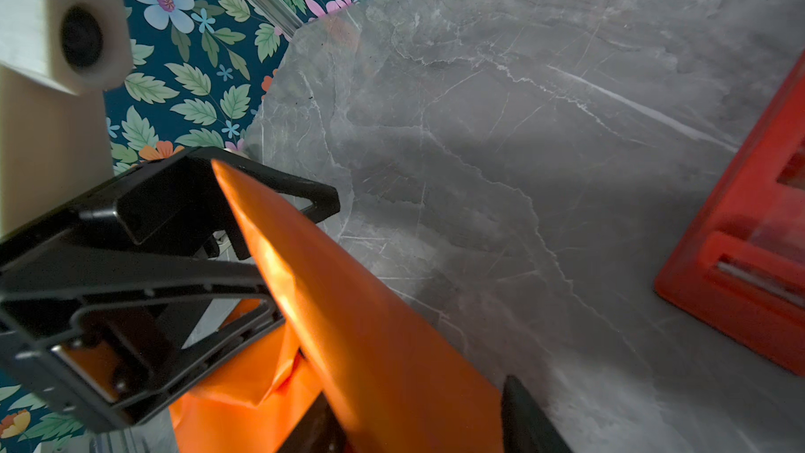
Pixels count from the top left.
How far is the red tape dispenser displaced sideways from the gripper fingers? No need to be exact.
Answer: 0.11 meters to the right
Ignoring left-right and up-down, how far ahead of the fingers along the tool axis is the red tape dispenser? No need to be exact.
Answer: ~0.02 meters
